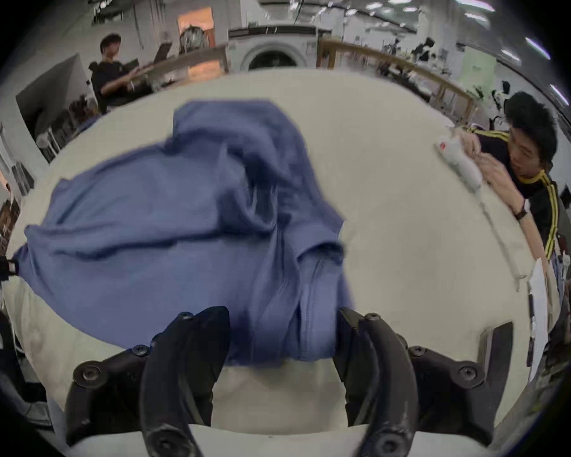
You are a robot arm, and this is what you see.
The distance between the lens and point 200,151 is 8.4 in.
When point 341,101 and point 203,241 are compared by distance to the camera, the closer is point 203,241.
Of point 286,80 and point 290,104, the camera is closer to point 290,104.
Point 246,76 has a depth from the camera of 19.6 in.
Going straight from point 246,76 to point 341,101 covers 16.4 in.
